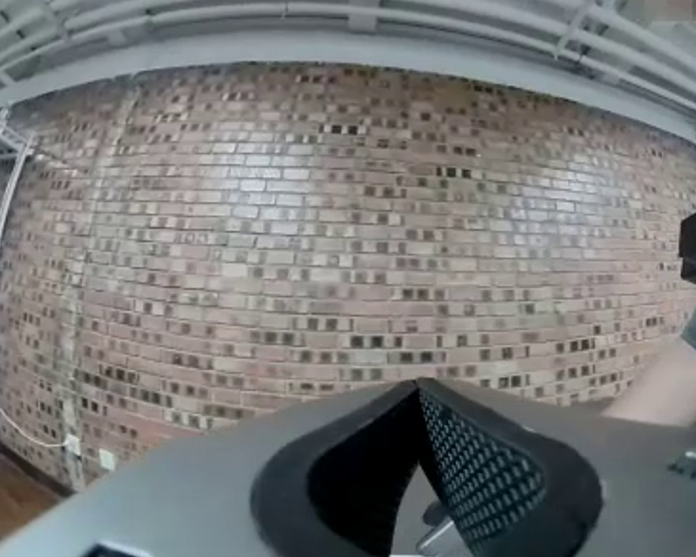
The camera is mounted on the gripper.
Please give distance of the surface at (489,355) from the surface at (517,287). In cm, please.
32.1
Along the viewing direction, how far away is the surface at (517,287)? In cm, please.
109.1
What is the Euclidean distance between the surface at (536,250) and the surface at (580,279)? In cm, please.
27.6
